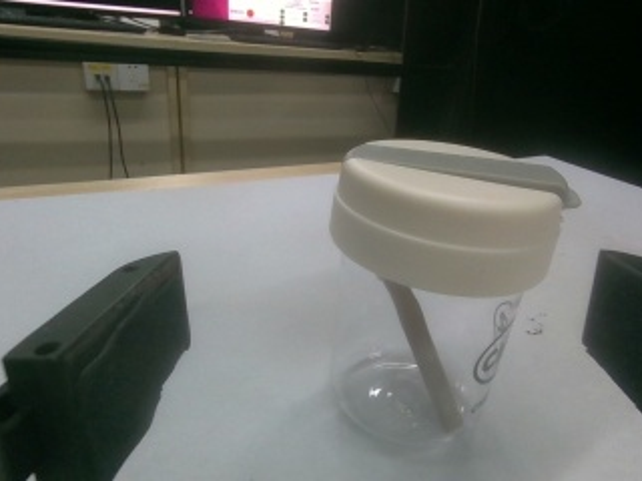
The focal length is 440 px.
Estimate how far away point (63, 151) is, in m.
1.263
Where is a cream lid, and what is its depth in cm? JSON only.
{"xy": [454, 235], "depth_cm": 13.0}
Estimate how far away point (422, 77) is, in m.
1.668
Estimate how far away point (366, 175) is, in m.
0.142
